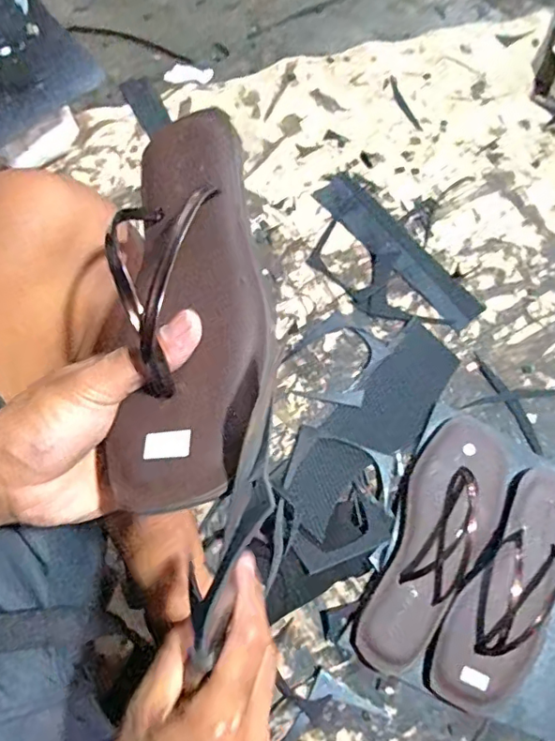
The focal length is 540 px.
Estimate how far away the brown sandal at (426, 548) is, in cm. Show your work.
Endpoints: (480, 422), (389, 675)
Real size ≈ 27.1 cm
Size in pixels = √((480 − 389)² + (675 − 422)²) = 269 px
Distance from the camera = focal length × real size / size in pixels = 540 × 27.1 / 269 = 54.4 cm
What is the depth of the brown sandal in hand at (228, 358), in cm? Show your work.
Endpoints: (223, 111), (166, 512)
Real size ≈ 21.4 cm
Size in pixels = √((223 − 166)² + (512 − 111)²) = 405 px
Distance from the camera = focal length × real size / size in pixels = 540 × 21.4 / 405 = 28.5 cm
